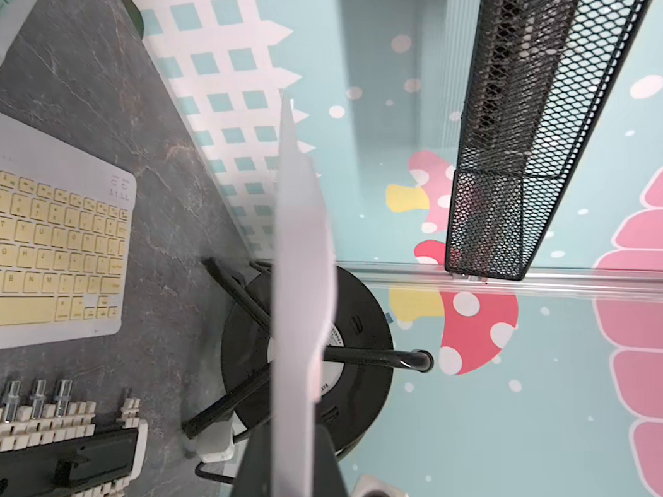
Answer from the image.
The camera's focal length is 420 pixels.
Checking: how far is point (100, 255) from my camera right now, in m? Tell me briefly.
0.371 metres from the camera.
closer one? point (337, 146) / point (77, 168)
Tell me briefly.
Point (77, 168) is the nearer one.
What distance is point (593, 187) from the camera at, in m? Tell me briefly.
I'd estimate 0.654 metres.
